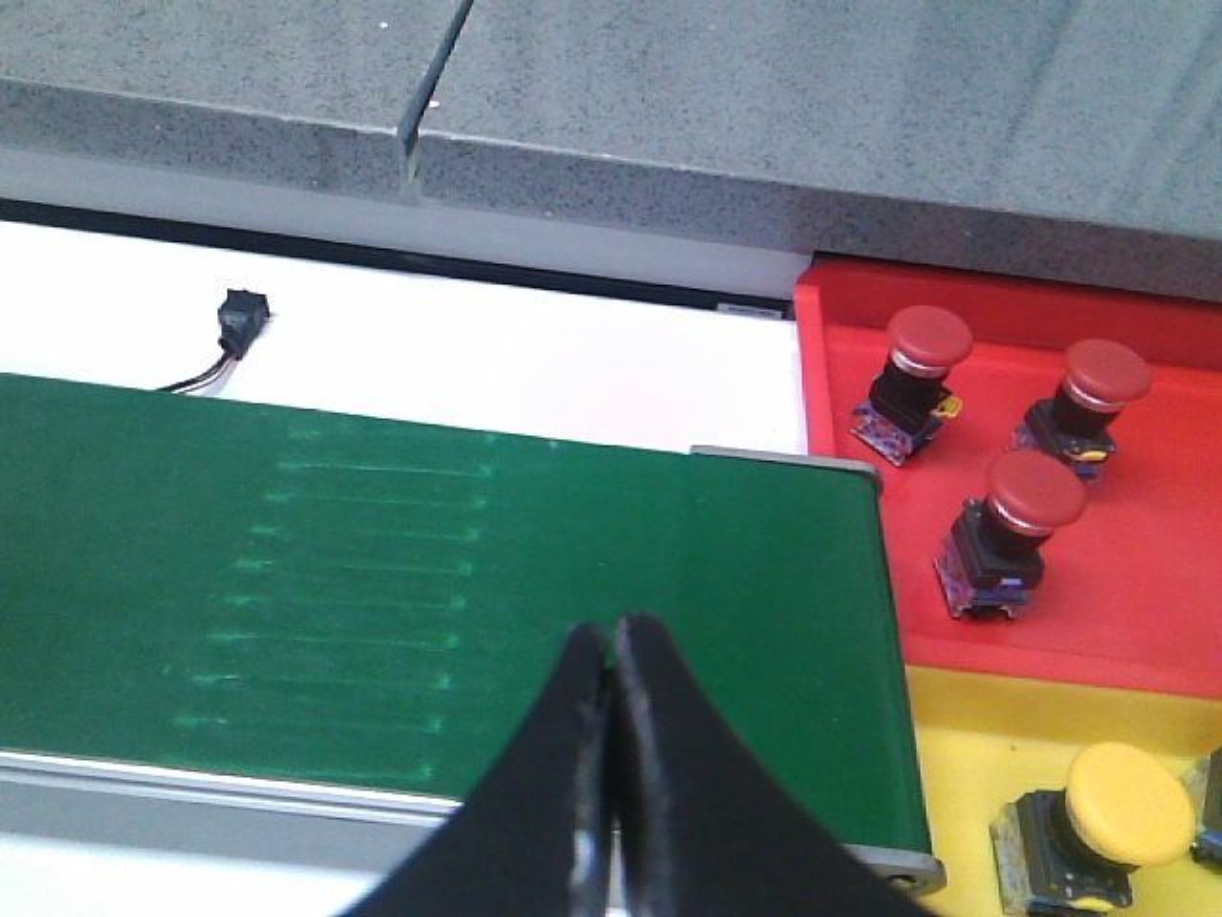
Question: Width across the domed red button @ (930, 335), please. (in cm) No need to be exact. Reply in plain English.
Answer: 4 cm

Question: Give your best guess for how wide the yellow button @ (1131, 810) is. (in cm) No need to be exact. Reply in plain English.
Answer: I'd estimate 4 cm.

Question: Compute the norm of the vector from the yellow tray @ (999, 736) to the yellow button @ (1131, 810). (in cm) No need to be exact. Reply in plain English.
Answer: It comes to 9 cm.

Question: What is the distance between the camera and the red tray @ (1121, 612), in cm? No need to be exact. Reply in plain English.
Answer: That's 43 cm.

